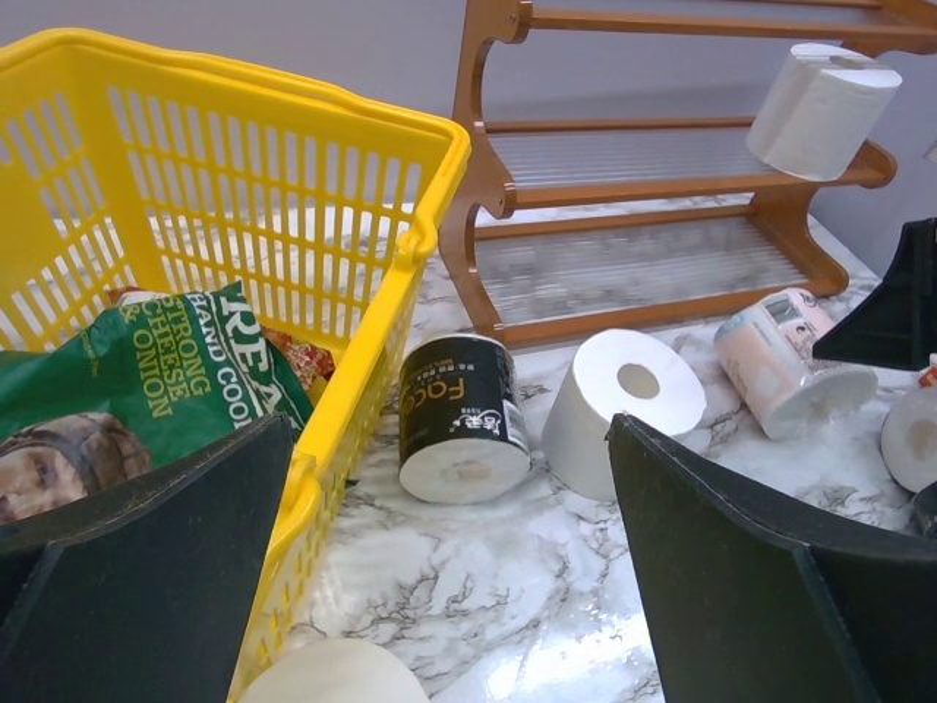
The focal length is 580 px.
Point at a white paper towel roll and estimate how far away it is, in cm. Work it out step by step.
Position in the image: (830, 91)
Edge pixels: (771, 87), (867, 135)
Size in pixels = sqrt((867 - 771)^2 + (135 - 87)^2) = 107 px
Physical size ≈ 11.0 cm
Depth = focal length * physical size / size in pixels = 580 * 11.0 / 107 = 59.6 cm
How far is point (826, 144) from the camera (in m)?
0.590
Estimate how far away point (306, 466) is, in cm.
20.9
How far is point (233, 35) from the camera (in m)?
0.551
